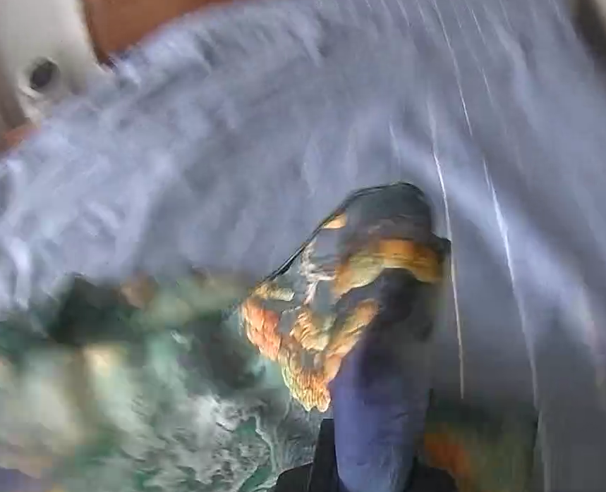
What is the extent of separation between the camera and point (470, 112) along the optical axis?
53.3cm

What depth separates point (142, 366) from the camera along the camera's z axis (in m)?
0.230

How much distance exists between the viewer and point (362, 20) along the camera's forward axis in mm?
1069

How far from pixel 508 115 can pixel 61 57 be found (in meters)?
2.115

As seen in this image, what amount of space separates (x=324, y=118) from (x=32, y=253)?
41.7cm

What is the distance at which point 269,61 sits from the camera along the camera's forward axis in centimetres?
94.2

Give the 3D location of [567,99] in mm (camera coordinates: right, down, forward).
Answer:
(375, -237, 536)

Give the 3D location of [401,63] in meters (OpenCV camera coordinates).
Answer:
(0.171, -0.353, 0.763)

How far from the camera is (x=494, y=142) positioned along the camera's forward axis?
459 mm

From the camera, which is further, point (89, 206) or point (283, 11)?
point (283, 11)

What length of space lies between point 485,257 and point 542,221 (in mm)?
75

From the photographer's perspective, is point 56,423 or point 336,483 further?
point 56,423

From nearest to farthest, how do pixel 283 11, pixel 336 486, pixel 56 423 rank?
pixel 336 486 → pixel 56 423 → pixel 283 11

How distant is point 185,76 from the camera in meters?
0.978

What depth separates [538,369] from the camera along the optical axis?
0.234 meters

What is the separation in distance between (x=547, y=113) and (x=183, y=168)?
0.480 meters

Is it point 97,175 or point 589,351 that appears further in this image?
point 97,175

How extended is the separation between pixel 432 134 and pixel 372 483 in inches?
18.82

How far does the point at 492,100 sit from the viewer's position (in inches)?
22.15

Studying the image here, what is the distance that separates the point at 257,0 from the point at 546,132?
117.7 cm

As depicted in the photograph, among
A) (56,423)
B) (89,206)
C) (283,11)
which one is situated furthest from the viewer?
(283,11)

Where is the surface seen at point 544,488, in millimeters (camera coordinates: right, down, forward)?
(125, 123, 175)

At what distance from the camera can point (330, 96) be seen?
2.199ft
